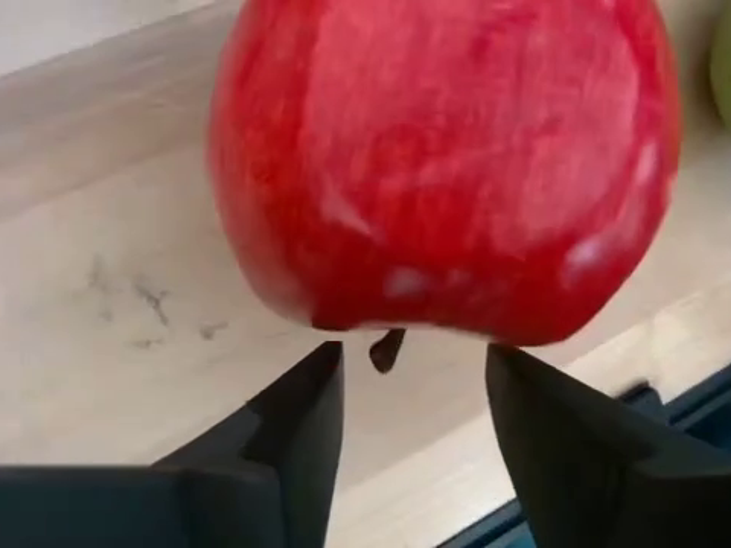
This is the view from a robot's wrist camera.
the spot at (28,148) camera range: 10.4 centimeters
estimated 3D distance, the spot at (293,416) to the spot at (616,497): 4.2 centimeters
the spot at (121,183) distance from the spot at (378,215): 7.4 centimeters
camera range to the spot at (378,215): 6.7 centimeters
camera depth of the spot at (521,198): 6.8 centimeters
